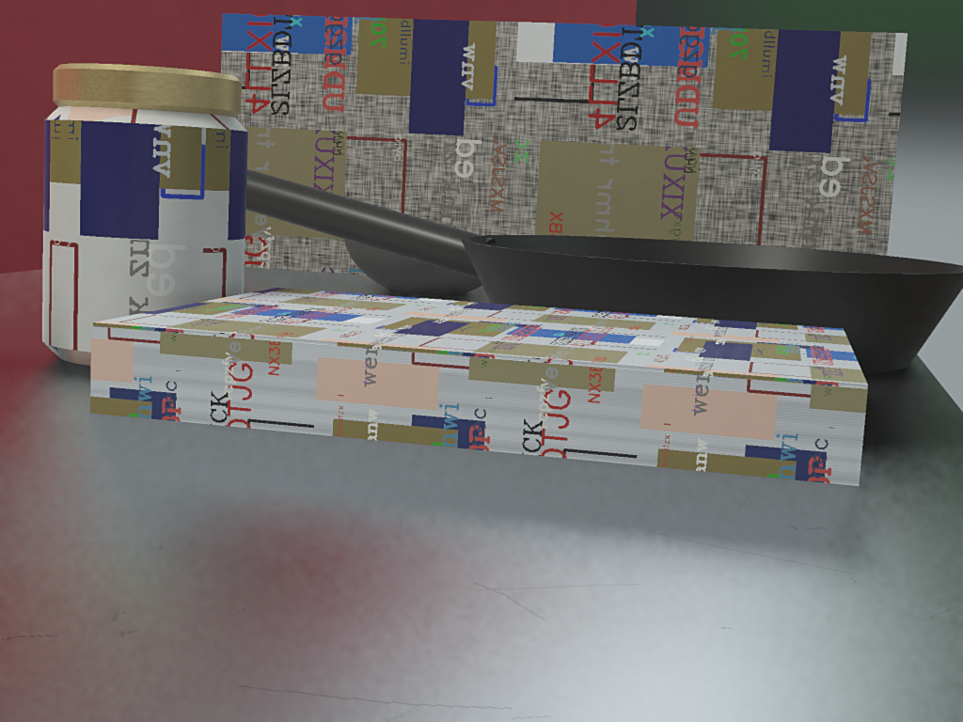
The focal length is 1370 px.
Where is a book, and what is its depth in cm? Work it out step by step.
Position in the image: (497, 380)
Edge pixels: (91, 335), (866, 408)
Span in the image = √((866 − 91)² + (408 − 335)²) = 778 px
Physical span ≈ 22.0 cm
Distance from the camera = focal length × physical span ÷ span in the image = 1370 × 22.0 ÷ 778 = 38.7 cm
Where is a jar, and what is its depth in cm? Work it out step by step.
Position in the image: (139, 196)
Edge pixels: (44, 213), (245, 216)
Span in the image = √((245 − 44)² + (216 − 213)²) = 201 px
Physical span ≈ 7.2 cm
Distance from the camera = focal length × physical span ÷ span in the image = 1370 × 7.2 ÷ 201 = 49.1 cm
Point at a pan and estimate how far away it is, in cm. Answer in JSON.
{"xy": [842, 300], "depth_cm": 55.1}
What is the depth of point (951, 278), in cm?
58.1
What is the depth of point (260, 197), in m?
0.743
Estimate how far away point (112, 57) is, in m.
3.707
